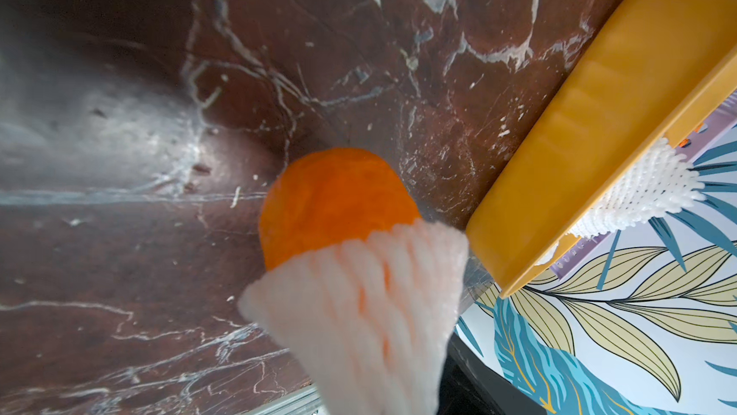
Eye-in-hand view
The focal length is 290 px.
Relative to where the hand is now, is the yellow plastic tub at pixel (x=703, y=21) left or right?
Right
How much approach distance remains between the fingertips and the yellow plastic tub? Measure in millimeters. Roughly is fine.
102mm
In its own camera frame, must the tool tip rise or drop to point straight at the yellow plastic tub?
Up
